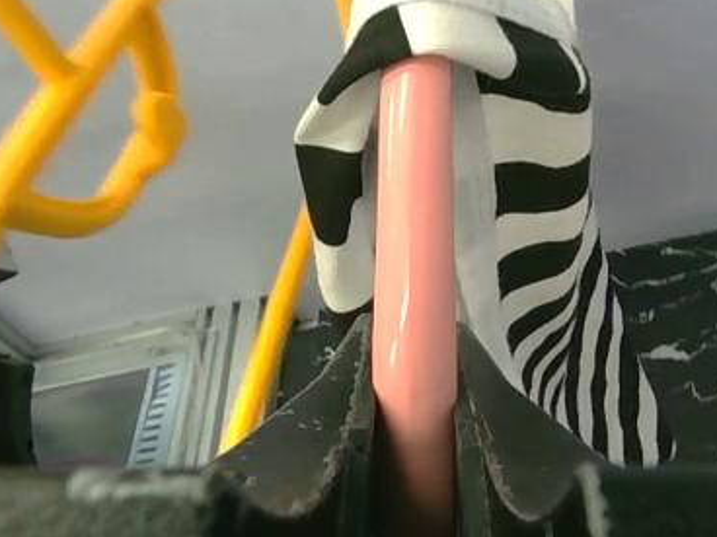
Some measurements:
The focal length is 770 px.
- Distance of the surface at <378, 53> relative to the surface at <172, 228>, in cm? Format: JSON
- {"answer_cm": 59.9}
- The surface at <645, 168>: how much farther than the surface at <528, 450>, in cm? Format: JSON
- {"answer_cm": 52.7}
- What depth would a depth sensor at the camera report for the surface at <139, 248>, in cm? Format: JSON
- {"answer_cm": 71.8}
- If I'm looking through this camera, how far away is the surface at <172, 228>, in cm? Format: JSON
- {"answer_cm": 69.5}
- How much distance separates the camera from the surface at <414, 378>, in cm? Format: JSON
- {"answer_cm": 10.3}
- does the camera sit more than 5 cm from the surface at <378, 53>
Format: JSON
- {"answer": true}
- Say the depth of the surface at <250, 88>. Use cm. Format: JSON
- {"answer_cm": 57.4}
